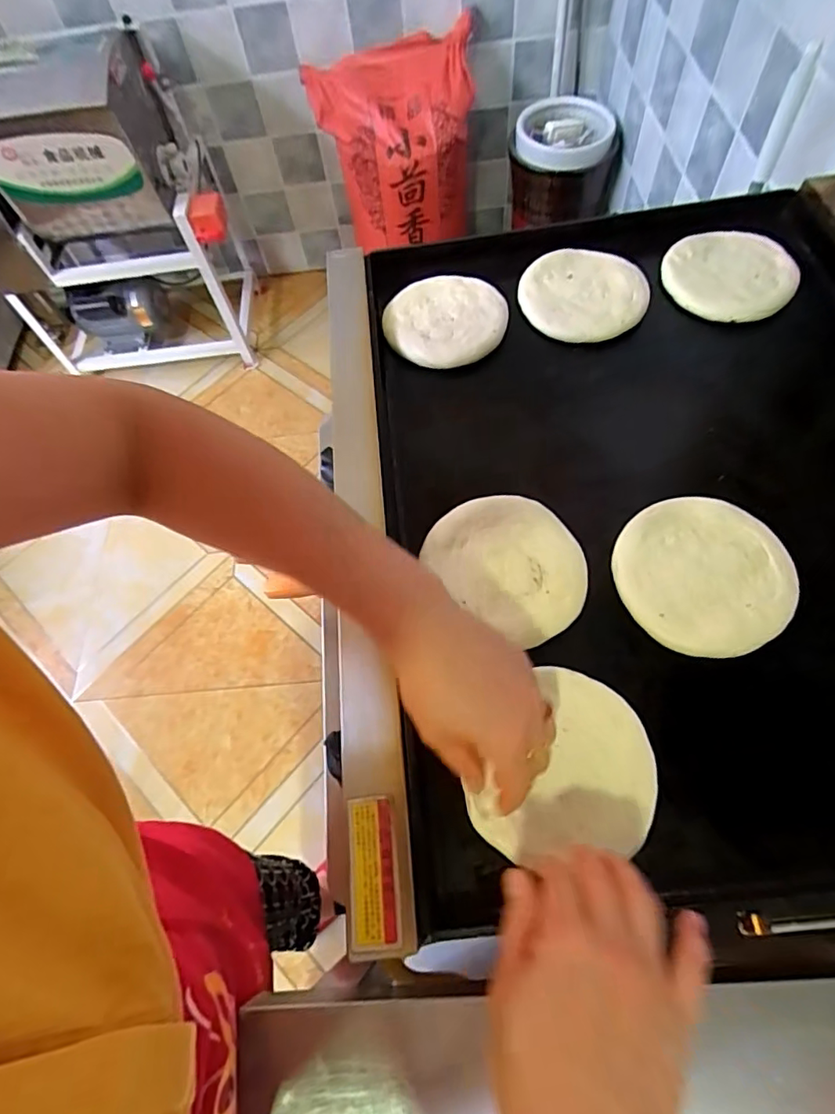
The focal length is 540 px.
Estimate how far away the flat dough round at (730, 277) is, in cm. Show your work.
Edges: (660, 277), (800, 277)
True span ≈ 14.8 cm
Span in the image = 800 − 660 = 140 px
Depth = focal length × true span ÷ span in the image = 540 × 14.8 ÷ 140 = 57.1 cm
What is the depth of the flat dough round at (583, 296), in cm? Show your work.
Edges: (516, 296), (650, 296)
True span ≈ 14.2 cm
Span in the image = 650 − 516 = 134 px
Depth = focal length × true span ÷ span in the image = 540 × 14.2 ÷ 134 = 57.2 cm
